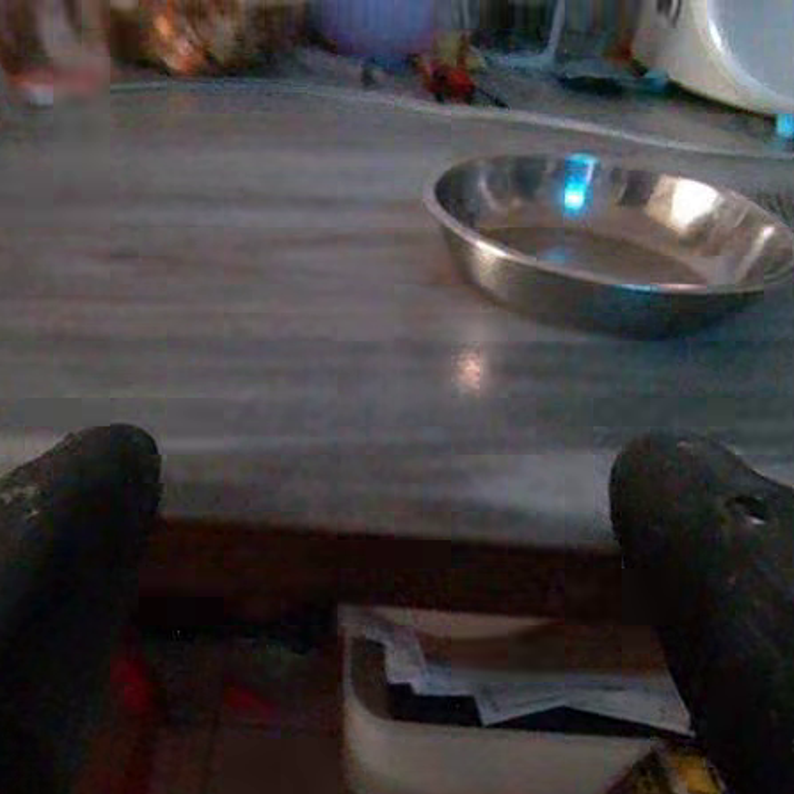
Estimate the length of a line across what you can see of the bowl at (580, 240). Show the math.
Real size ≈ 11.6 cm
Opposite edges: (427, 206), (775, 284)
Apparent size = √((775 − 427)² + (284 − 206)²) = 357 px
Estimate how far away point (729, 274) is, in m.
0.280
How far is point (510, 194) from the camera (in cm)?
29.8
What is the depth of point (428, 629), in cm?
65.4
